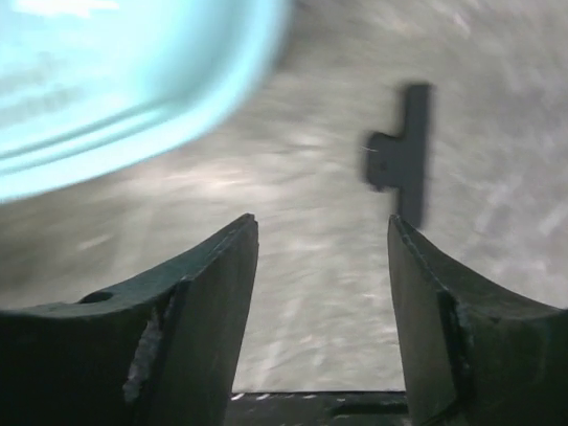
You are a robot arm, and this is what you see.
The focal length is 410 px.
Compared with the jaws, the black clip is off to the right.
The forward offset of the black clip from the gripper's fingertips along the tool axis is one hundred millimetres.
